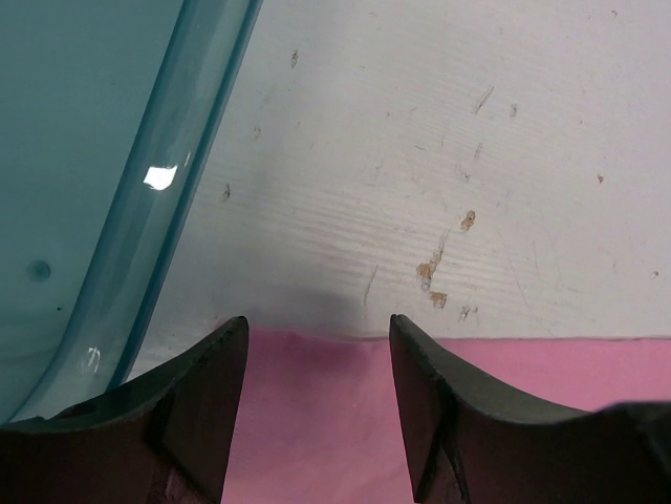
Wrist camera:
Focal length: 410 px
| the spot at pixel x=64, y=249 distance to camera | 6 inches |
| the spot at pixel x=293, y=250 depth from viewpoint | 7 inches |
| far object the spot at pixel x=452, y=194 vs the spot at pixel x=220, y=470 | the spot at pixel x=452, y=194 |
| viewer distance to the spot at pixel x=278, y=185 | 7 inches |
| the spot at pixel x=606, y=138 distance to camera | 8 inches |
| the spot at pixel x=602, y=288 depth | 8 inches |
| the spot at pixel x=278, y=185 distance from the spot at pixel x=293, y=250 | 1 inch |
